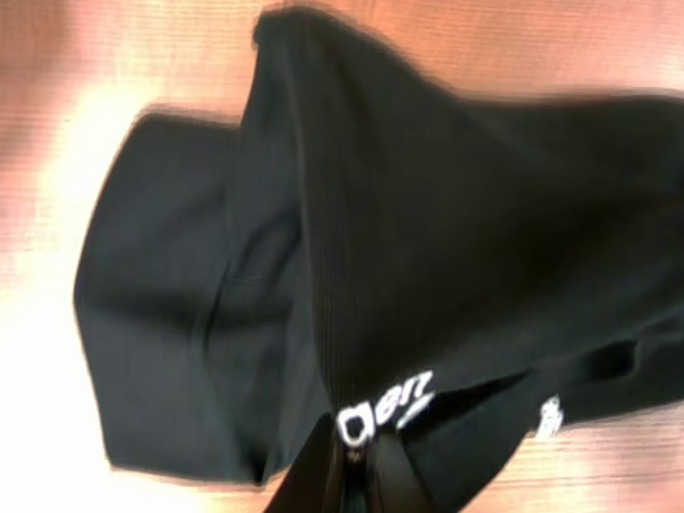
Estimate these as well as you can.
Input: I want to know how far pixel [471, 213] is from pixel [294, 347].
Options: 201 mm | 99 mm
Output: 99 mm
Input: Pixel [526, 429] vs pixel [294, 347]: how much deeper into the scene is the first?
Options: 13 mm | 19 mm | 39 mm | 27 mm
Output: 39 mm
Input: Please report the distance between the lens and pixel [502, 501].
Options: 453 mm | 289 mm
Output: 289 mm
